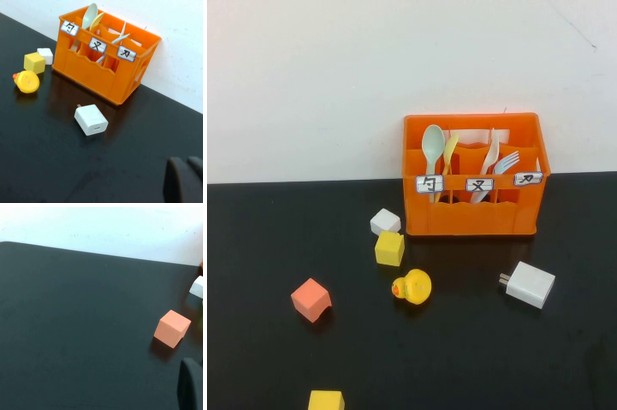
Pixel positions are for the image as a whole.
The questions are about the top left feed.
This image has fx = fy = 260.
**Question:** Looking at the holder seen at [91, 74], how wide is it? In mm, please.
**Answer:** The breadth of the holder seen at [91, 74] is about 222 mm.

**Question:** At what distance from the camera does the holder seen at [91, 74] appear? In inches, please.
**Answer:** The holder seen at [91, 74] has a depth from the camera of 22.3 in.

